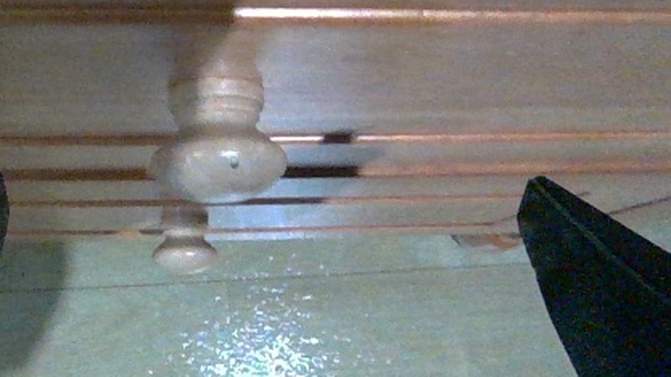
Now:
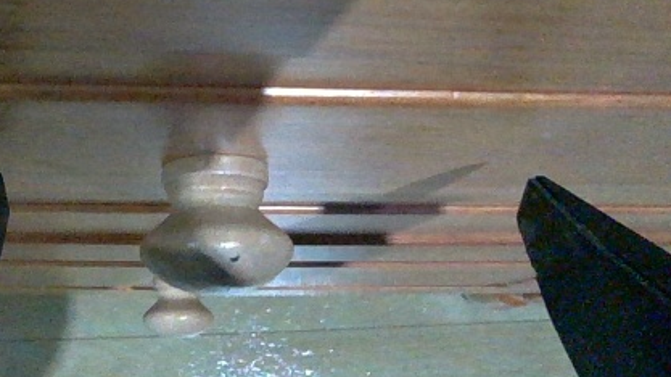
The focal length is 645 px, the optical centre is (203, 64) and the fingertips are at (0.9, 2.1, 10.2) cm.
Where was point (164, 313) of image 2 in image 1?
[171, 250]
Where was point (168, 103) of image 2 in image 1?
[168, 31]
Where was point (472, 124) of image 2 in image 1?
[444, 43]
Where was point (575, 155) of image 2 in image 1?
[540, 74]
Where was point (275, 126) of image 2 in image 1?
[266, 47]
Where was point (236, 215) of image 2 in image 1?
[235, 130]
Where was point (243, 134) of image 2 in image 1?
[238, 56]
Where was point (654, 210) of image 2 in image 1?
[625, 136]
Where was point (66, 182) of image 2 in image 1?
[75, 112]
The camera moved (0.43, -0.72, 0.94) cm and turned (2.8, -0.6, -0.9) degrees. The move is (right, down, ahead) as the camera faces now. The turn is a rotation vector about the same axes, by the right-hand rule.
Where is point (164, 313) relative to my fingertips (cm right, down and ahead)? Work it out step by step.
Same point in image 1: (171, 250)
Lens distortion: small
Without the rotation = (171, 250) rotated by (-2.8, 0.6, 0.9) degrees = (174, 284)
Parallax in y = 284 - 313 = -29 px
Pixels from centre = 284 - 64 = 220 px
Depth = (focal length * move down - pixels from centre * move ahead) / parallax = (645 * (-0.72) - 220 * 0.94) / (-29) = (-464.4 - 206.8) / (-29) = -671.2 / (-29) = 23.1 cm
Right of the camera = (x - centre x) * depth / focal length = (164 - 203) * 23.1 / 645 = -1.4 cm
Down from the camera = (y - centre y) * depth / focal length = (313 - 64) * 23.1 / 645 = 8.9 cm
Offset = (right, down, depth) - fingertips = (-1.4, 8.9, 23.1) - (0.9, 2.1, 10.2) = (-2.3, 6.8, 12.9) cm
Would closing now pinch that exact spot? no
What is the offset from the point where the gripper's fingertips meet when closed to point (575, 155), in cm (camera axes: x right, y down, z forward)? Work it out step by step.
Same point in image 1: (540, 74)
Lens distortion: small
Without the rotation = (540, 74) rotated by (-2.8, 0.6, 0.9) degrees = (549, 111)
Parallax in y = 111 - 155 = -44 px
Pixels from centre = 111 - 64 = 47 px
Depth = (focal length * move down - pixels from centre * move ahead) / parallax = (645 * (-0.72) - 47 * 0.94) / (-44) = (-464.4 - 44.18) / (-44) = -508.58 / (-44) = 11.6 cm
Right of the camera = (x - centre x) * depth / focal length = (575 - 203) * 11.6 / 645 = 6.7 cm
Down from the camera = (y - centre y) * depth / focal length = (155 - 64) * 11.6 / 645 = 1.6 cm
Offset = (right, down, depth) - fingertips = (6.7, 1.6, 11.6) - (0.9, 2.1, 10.2) = (5.8, -0.5, 1.4) cm
Would closing now pinch that exact spot? no
